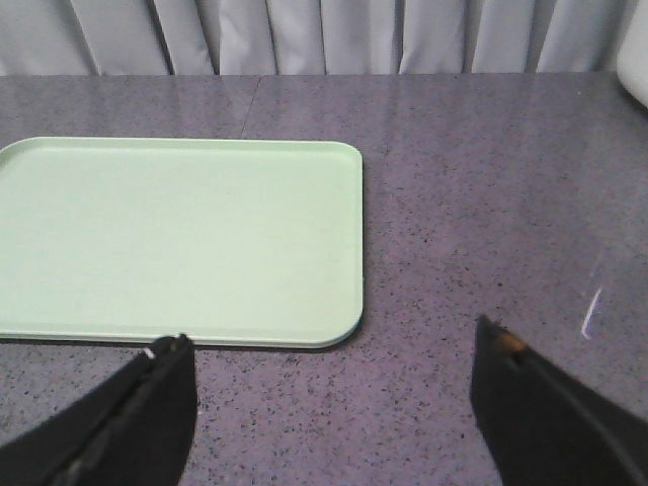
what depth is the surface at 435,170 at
0.501 m
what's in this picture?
A pale green tray with rounded corners lies on a dark speckled surface, with two black gripper fingers at the bottom and white pleated material at the back.
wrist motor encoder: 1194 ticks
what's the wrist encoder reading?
The wrist encoder reads 1194 ticks.
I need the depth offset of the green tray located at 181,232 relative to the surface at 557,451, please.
0.351 m
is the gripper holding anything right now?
No, there's nothing between the fingers.
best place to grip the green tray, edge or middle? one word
Edge
